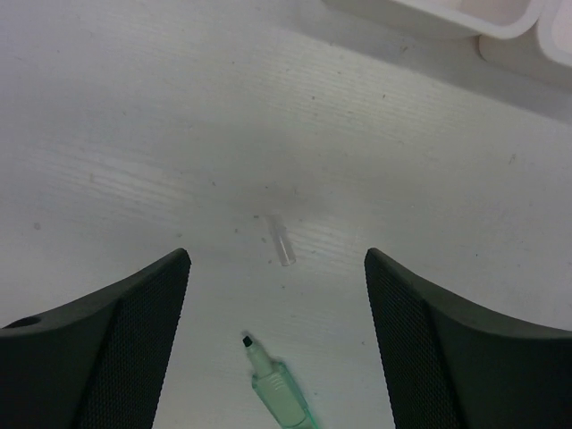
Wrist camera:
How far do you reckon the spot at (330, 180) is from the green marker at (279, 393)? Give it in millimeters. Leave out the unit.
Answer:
155
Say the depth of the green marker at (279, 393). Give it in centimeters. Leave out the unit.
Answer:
24.7
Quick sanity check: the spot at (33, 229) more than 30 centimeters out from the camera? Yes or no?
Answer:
no
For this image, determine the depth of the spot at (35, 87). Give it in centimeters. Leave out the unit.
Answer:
19.3
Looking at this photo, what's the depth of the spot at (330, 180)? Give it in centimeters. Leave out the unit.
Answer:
21.9
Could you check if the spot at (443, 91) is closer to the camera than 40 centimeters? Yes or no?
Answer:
yes
